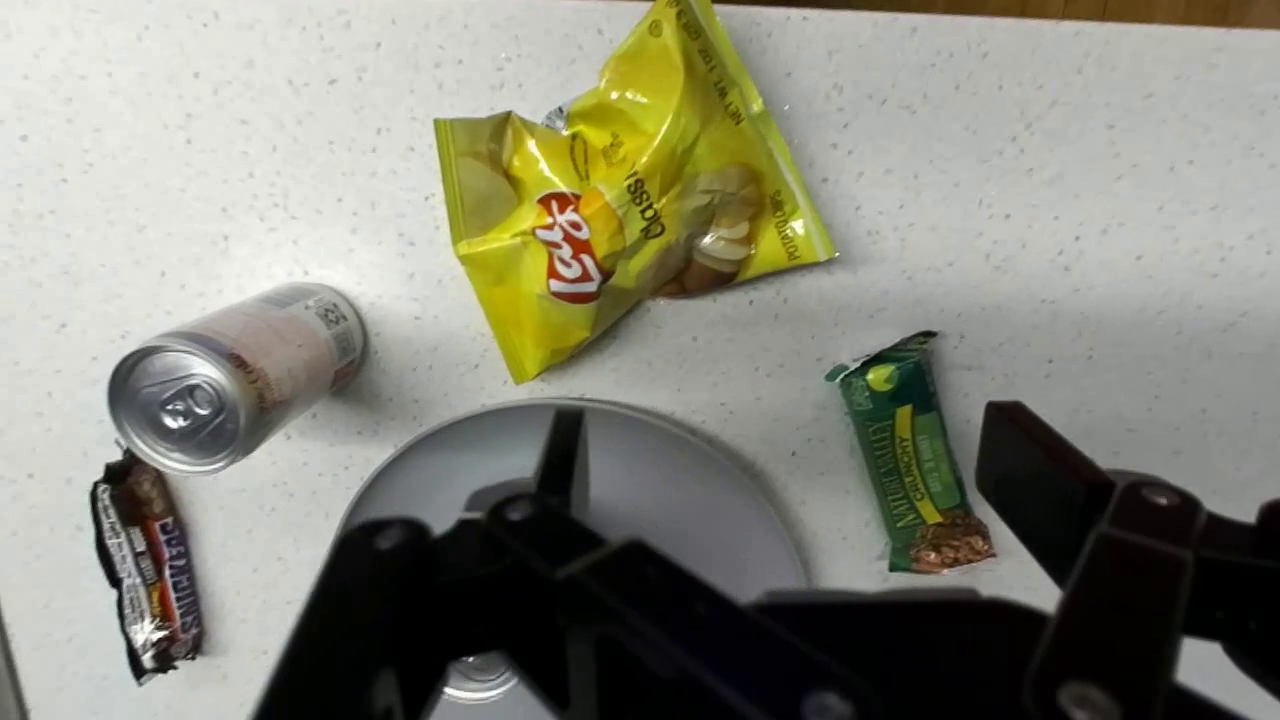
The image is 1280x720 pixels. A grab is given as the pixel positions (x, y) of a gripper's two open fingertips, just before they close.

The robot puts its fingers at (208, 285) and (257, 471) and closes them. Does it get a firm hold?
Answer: Yes

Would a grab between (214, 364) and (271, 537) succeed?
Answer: No

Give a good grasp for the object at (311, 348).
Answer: [[170, 302], [284, 459]]

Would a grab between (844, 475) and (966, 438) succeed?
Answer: Yes

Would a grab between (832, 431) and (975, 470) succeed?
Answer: Yes

